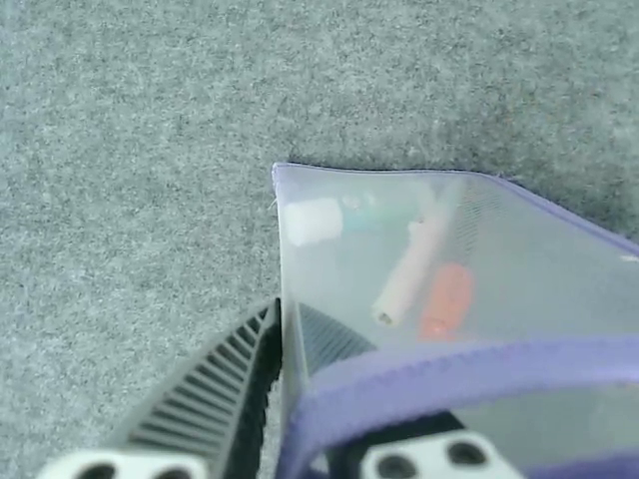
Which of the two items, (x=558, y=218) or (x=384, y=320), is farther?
(x=558, y=218)

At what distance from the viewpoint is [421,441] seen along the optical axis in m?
0.061

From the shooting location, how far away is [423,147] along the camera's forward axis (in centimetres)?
27.3

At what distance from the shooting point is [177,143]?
28.5 centimetres

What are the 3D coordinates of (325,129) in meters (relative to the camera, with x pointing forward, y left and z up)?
(0.280, -0.005, 0.069)

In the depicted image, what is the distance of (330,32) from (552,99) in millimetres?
142

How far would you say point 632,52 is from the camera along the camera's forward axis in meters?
0.272

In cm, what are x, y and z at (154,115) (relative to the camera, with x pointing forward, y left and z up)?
(28.9, 10.5, 8.0)

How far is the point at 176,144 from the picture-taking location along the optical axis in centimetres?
28.5

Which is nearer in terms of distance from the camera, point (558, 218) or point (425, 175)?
point (558, 218)

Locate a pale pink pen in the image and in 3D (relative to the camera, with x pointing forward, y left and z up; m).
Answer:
[409,267], at (0.201, -0.041, -0.012)

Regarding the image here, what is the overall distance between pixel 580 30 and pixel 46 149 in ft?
1.125

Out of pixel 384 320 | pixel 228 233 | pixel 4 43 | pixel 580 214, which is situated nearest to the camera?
pixel 384 320

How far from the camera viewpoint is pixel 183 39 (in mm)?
295

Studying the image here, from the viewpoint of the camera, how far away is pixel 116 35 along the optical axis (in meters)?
0.299

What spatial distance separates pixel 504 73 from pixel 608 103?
2.47 inches

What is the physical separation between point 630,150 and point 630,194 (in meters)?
0.026

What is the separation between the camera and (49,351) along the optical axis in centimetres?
27.4
